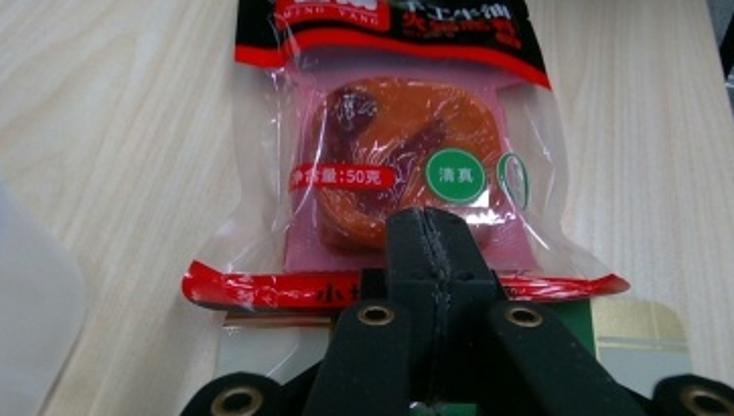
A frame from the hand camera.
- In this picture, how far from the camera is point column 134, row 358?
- roughly 4.6 in
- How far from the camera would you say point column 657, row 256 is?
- roughly 5.4 in
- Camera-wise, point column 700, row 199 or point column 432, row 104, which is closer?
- point column 432, row 104
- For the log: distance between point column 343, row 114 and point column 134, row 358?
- roughly 3.4 in
